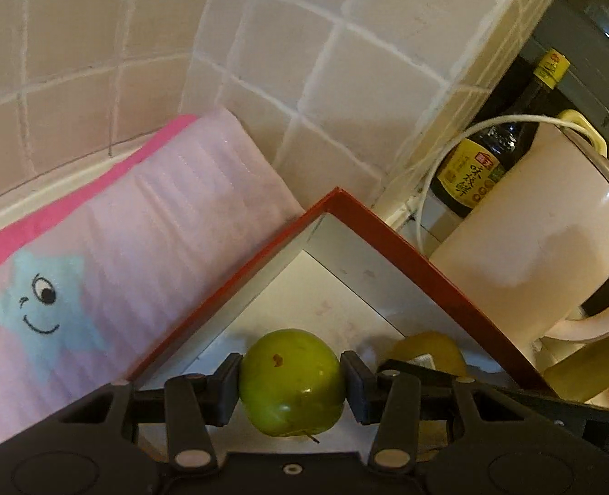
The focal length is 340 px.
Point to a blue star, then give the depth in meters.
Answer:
(51,310), 0.156 meters

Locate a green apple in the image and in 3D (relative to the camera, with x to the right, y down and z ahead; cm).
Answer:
[290,380], at (-0.5, 4.9, 12.0)

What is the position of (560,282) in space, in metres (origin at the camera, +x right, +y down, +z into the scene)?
(0.230, 0.025, 0.240)

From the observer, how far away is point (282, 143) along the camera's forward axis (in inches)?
9.50

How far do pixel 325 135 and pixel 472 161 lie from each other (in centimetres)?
25.7

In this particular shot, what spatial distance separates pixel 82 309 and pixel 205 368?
83mm

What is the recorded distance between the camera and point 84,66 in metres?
0.17

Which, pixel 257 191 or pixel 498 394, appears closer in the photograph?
pixel 498 394

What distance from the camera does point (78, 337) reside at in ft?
0.52

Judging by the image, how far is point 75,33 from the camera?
0.476ft

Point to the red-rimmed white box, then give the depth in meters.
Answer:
(382, 228), 0.196 meters

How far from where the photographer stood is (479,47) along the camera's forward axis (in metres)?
0.14

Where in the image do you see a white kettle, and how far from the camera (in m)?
(541, 242), 0.240 m

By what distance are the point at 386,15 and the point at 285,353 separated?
0.19 metres

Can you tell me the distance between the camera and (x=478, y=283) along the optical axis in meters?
0.29

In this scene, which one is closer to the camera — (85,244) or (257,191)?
(85,244)

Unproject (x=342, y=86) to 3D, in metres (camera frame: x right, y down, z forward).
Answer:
(0.024, -0.102, 0.197)

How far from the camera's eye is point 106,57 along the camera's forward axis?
180 millimetres

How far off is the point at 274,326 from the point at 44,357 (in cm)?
14.3

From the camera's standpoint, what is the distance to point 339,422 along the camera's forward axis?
0.18 m

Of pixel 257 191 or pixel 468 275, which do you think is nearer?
pixel 257 191

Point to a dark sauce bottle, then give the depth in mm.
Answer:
(486, 159), 371 mm
